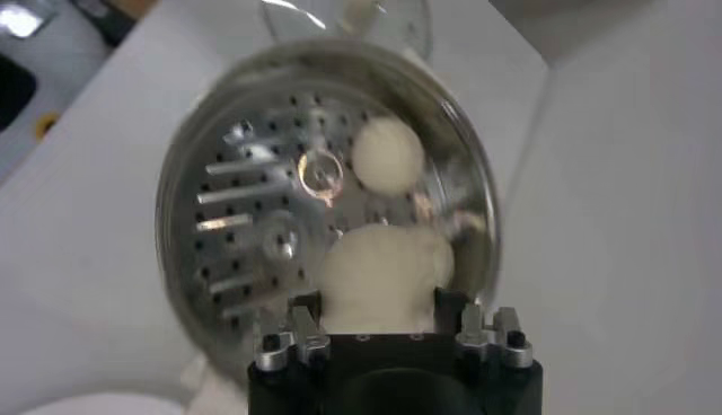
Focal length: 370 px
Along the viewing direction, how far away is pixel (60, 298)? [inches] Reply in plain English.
Looking through the camera, pixel (60, 298) is about 14.8in away.
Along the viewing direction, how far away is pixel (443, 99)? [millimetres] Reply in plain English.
The estimated depth of pixel (443, 99) from the camera is 345mm.
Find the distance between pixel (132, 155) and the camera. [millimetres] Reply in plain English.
Pixel (132, 155) has a depth from the camera of 417mm.
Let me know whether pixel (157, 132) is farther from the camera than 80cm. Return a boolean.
false
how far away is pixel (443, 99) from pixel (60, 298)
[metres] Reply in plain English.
distance from pixel (60, 298) to pixel (443, 99) is roughly 0.430m
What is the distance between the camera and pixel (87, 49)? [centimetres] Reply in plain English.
The depth of pixel (87, 49) is 82.8cm.
